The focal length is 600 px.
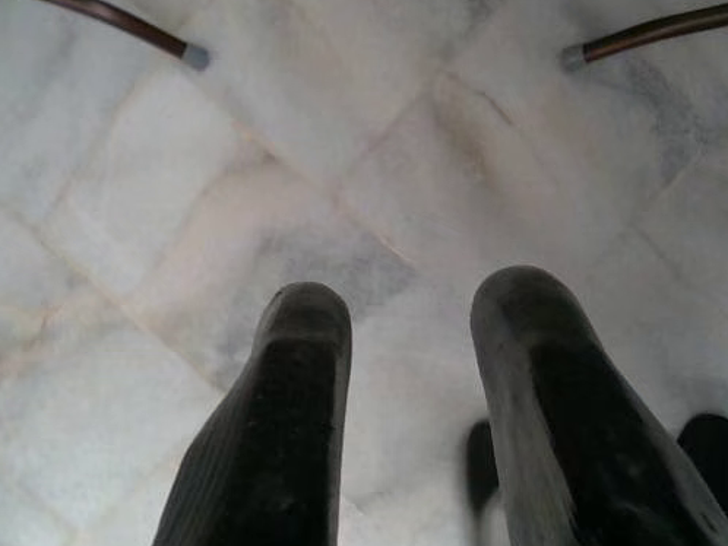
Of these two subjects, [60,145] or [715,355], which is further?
[60,145]

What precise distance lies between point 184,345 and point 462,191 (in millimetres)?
355

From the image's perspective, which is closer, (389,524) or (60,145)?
(389,524)

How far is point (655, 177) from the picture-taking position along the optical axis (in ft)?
2.12

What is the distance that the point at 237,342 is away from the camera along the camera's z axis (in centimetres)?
66.1

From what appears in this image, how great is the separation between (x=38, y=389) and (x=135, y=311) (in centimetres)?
14.2

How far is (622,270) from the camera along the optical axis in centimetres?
63.8

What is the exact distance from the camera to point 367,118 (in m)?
0.68

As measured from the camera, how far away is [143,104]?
0.70 metres

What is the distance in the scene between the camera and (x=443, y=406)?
2.087ft

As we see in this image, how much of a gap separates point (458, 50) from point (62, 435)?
627 mm

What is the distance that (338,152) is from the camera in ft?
2.21

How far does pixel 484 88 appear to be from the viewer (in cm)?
66.9

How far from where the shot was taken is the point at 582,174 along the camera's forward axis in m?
0.65

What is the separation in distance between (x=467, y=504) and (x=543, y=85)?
0.47m

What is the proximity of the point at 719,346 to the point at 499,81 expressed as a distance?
14.83 inches

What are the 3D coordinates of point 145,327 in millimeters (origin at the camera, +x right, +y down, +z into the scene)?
(-247, 63, 671)

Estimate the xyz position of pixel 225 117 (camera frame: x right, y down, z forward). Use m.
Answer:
(-0.159, -0.179, 0.686)

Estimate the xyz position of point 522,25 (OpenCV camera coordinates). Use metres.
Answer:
(0.181, -0.282, 0.674)

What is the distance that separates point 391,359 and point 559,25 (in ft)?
1.39
